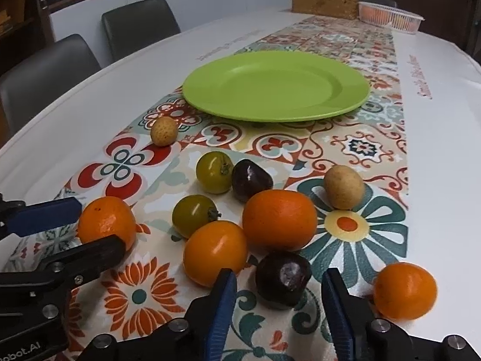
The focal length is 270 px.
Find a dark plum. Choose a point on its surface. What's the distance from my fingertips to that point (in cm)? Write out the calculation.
Where the fingertips would meet: at (281, 276), depth ≈ 12.9 cm
Dark plum: at (284, 279), depth ≈ 12.1 cm
Forward = object depth − fingertip depth = 12.1 − 12.9 = -0.8 cm
Right of the fingertips ≈ 0.1 cm
Down from the fingertips ≈ -0.1 cm
Distance = √(forward² + right² + down²) = √((-0.8)² + 0.1² + (-0.1)²) = 0.8 cm
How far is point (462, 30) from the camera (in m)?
1.495
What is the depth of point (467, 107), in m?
0.319
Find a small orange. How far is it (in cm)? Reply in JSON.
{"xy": [404, 292], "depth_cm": 11.1}
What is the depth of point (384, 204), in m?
0.181
